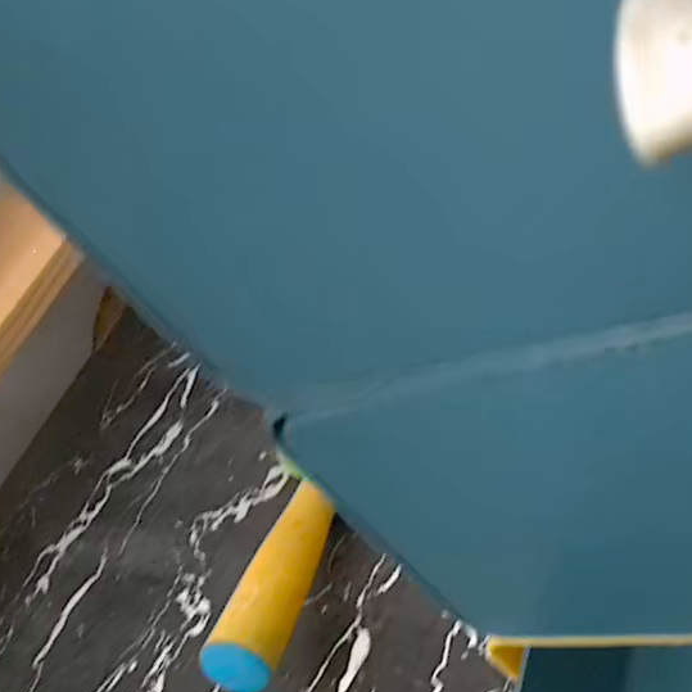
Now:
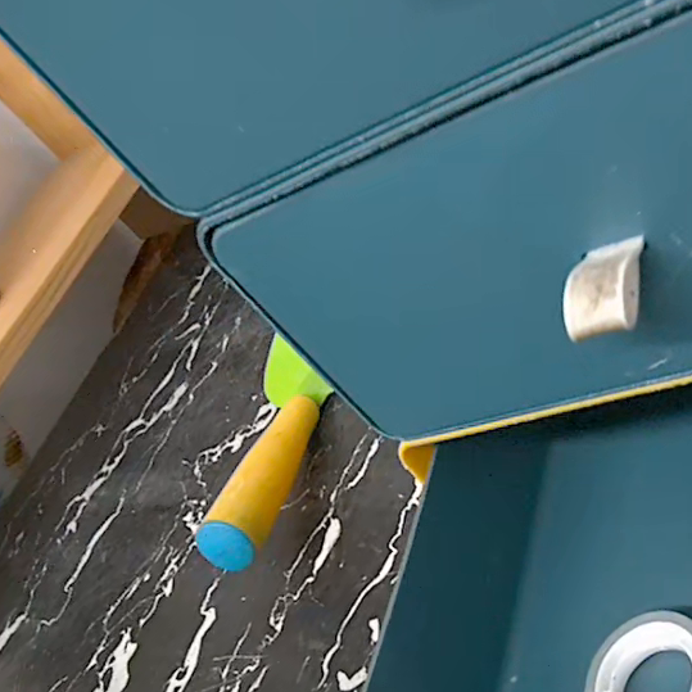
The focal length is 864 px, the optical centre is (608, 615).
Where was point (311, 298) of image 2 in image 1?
[409, 494]
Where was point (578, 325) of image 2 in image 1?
out of view
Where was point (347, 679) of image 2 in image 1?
out of view
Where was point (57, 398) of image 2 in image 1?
[28, 417]
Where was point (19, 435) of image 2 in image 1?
out of view
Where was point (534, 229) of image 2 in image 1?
out of view
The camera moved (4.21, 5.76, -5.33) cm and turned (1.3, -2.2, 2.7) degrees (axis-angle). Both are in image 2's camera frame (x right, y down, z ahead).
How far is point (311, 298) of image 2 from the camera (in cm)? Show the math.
Same point in image 1: (409, 494)
Lens distortion: small, but non-square pixels can throw off triangulation
Depth ≈ 21.4 cm
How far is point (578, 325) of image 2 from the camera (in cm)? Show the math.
Same point in image 1: out of view, so can't triangulate
Depth ≈ 17.3 cm
